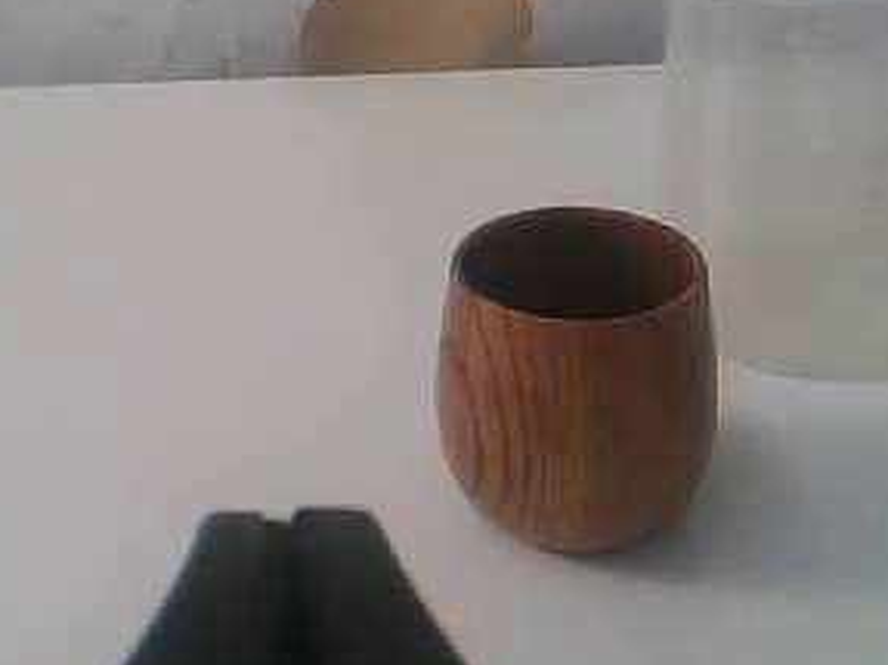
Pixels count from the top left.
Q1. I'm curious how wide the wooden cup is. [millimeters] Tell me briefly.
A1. roughly 73 mm

